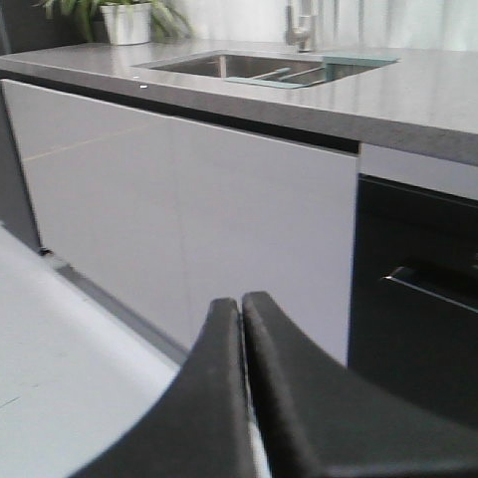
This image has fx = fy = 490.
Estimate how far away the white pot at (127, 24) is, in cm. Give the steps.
Actual size ≈ 15.4 cm
Endpoints: (105, 25), (150, 24)
Size in the image = √((150 - 105)² + (25 - 24)²) = 45 px
Depth = focal length · actual size / size in the image = 490 · 15.4 / 45 = 167.7 cm
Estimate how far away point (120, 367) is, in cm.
137.0
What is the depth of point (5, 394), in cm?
131.2
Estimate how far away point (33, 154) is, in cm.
165.9
